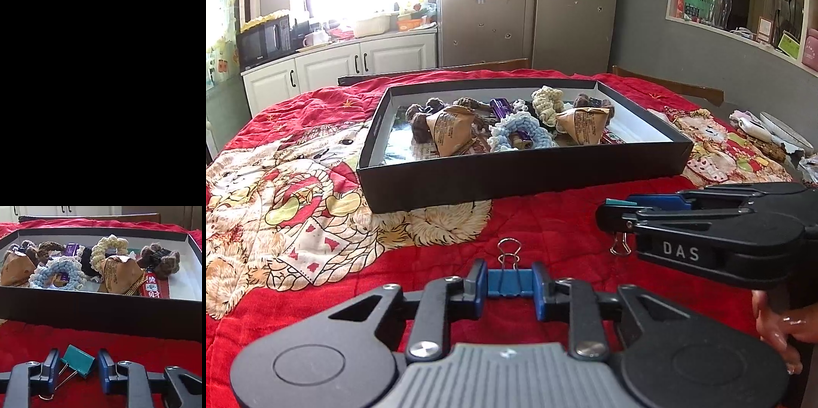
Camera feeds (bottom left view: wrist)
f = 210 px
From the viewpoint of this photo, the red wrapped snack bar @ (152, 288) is 9.1 inches away.
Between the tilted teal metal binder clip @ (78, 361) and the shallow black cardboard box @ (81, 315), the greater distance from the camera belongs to the shallow black cardboard box.
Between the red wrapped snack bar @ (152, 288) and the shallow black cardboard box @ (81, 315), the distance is 3.4 inches.
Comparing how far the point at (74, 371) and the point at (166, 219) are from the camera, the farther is the point at (166, 219).
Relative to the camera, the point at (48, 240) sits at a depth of 15.0 inches.
